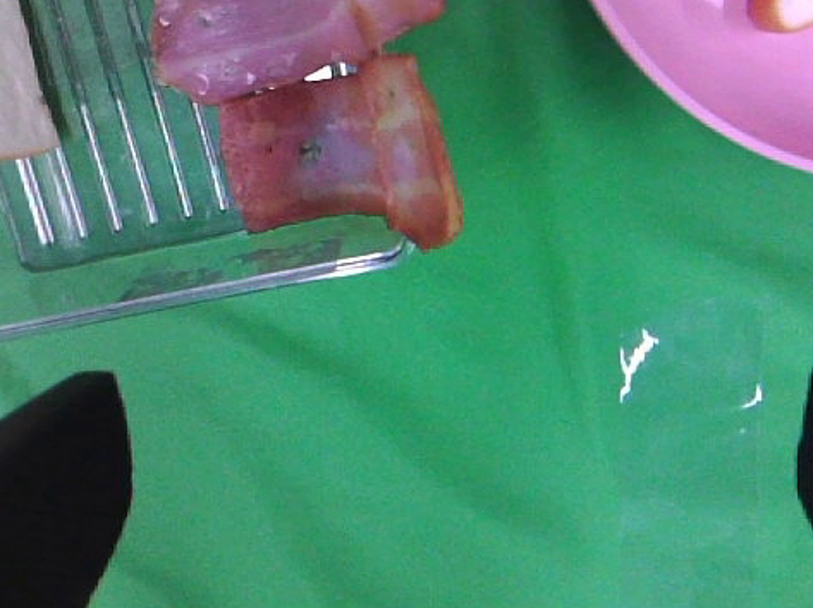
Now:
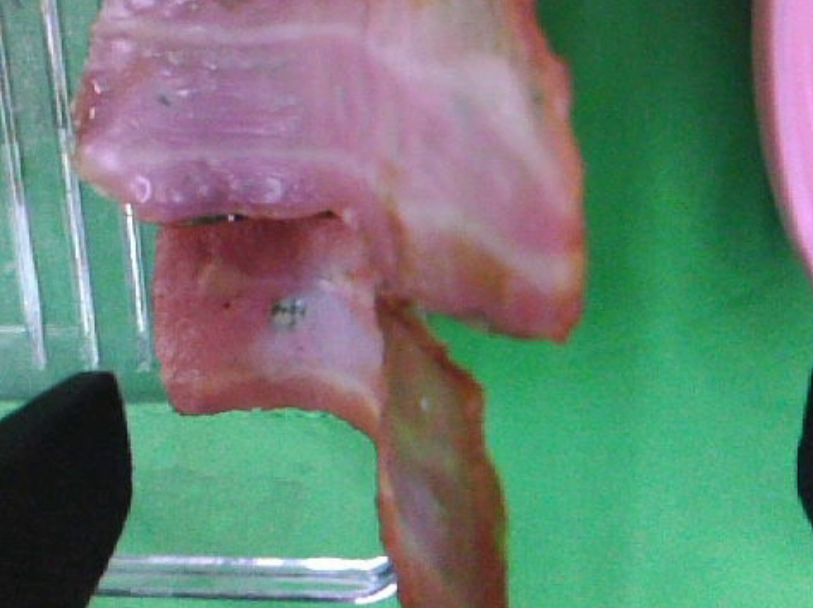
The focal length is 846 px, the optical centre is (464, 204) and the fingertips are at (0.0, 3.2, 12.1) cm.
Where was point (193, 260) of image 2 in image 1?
[243, 122]
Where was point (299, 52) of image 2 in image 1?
out of view
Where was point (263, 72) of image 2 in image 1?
out of view
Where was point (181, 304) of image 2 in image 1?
[241, 154]
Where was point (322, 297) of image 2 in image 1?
[330, 136]
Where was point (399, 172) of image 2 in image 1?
out of view
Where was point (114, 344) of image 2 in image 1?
[200, 197]
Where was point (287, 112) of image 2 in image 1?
[285, 11]
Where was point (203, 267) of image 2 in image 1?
[250, 125]
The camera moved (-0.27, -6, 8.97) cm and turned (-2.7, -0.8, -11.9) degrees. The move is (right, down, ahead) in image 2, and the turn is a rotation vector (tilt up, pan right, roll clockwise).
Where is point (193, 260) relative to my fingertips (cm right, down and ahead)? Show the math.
Match in image 1: (243, 122)
Lens distortion: small
With the camera's turn undone = (243, 122) rotated by (2.7, 0.8, 11.9) degrees = (280, 39)
Disparity in y = 39 - 260 = -221 px
Pixels from centre = 39 - 204 = -165 px
Depth = (focal length * move down - pixels from centre * move ahead) / disparity = (846 * (-6) - (-165) * 8.97) / (-221) = (-5076 - (-1480.05)) / (-221) = -3595.95 / (-221) = 16.3 cm
Right of the camera = (x - centre x) * depth / focal length = (193 - 464) * 16.3 / 846 = -5.2 cm
Down from the camera = (y - centre y) * depth / focal length = (260 - 204) * 16.3 / 846 = 1.1 cm
Offset = (right, down, depth) - fingertips = (-5.2, 1.1, 16.3) - (0.0, 3.2, 12.1) = (-5.2, -2.1, 4.2) cm
Between the fingers? no
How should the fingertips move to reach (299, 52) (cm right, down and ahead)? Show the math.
Match in image 1: out of view, so can't triangulate
Depth by eye ≈ 14.3 cm
Right of the camera = (x - centre x) * depth / focal length = (299 - 464) * 14.3 / 846 = -2.8 cm
Down from the camera = (y - centre y) * depth / focal length = (52 - 204) * 14.3 / 846 = -2.6 cm
Offset = (right, down, depth) - fingertips = (-2.8, -2.6, 14.3) - (0.0, 3.2, 12.1) = (-2.8, -5.8, 2.2) cm
Between the fingers? no
